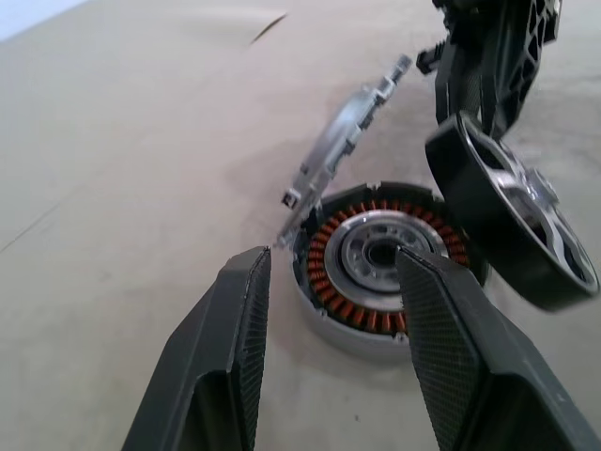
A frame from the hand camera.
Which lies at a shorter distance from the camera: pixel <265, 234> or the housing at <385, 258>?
the housing at <385, 258>
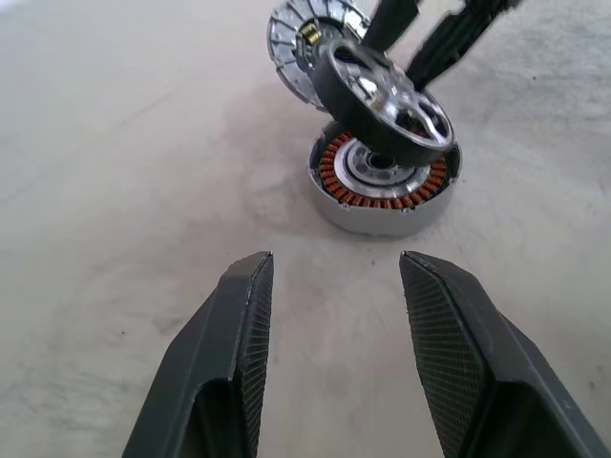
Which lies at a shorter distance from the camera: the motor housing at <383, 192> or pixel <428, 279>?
pixel <428, 279>
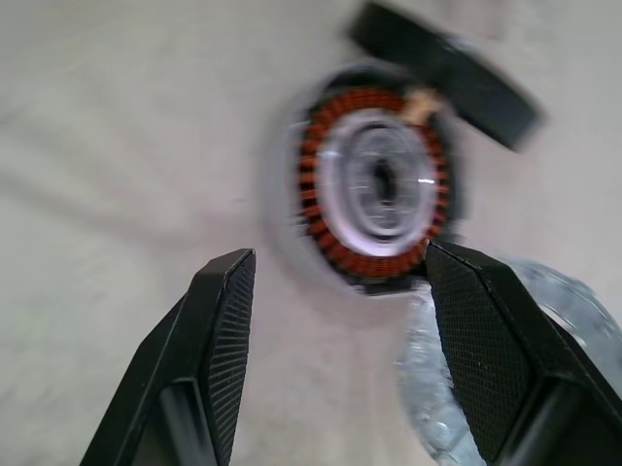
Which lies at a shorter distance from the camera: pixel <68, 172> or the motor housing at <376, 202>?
pixel <68, 172>
